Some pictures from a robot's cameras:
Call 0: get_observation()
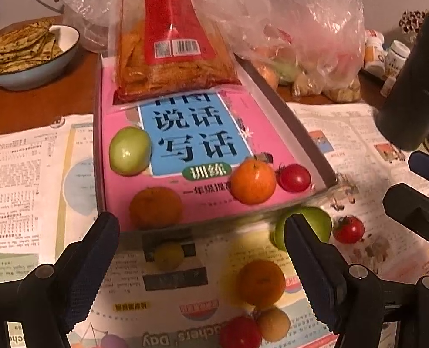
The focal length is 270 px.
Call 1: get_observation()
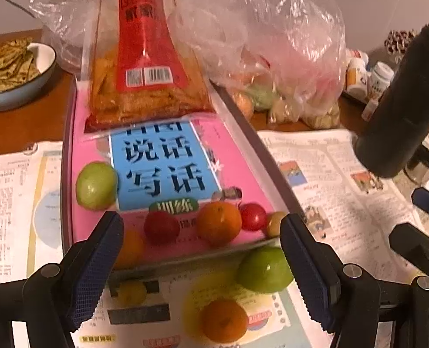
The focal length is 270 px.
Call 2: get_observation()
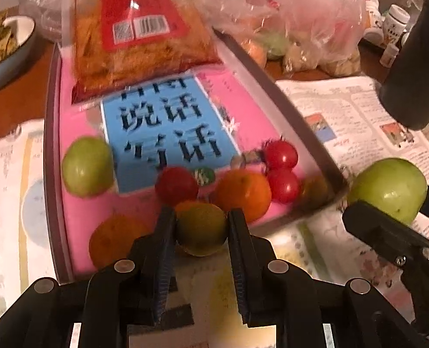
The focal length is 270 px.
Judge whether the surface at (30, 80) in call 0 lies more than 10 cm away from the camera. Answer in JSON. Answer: {"answer": true}
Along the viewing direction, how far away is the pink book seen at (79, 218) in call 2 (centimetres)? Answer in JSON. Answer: {"answer_cm": 18.8}
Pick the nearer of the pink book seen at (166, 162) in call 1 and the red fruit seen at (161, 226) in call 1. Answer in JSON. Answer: {"answer": "red fruit"}
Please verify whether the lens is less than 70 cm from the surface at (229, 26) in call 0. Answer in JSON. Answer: {"answer": true}
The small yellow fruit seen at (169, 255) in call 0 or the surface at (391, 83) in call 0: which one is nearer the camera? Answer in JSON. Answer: {"answer": "small yellow fruit seen at (169, 255) in call 0"}
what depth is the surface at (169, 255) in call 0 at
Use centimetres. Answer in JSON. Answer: {"answer_cm": 20.2}
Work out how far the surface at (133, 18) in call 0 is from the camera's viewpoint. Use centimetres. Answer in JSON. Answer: {"answer_cm": 31.1}
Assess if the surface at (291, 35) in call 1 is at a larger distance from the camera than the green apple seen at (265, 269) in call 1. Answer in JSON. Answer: {"answer": true}
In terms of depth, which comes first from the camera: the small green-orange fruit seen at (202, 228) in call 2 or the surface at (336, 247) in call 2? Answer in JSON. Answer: {"answer": "small green-orange fruit seen at (202, 228) in call 2"}
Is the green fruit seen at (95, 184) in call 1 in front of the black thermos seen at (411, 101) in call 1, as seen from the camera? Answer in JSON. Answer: {"answer": true}
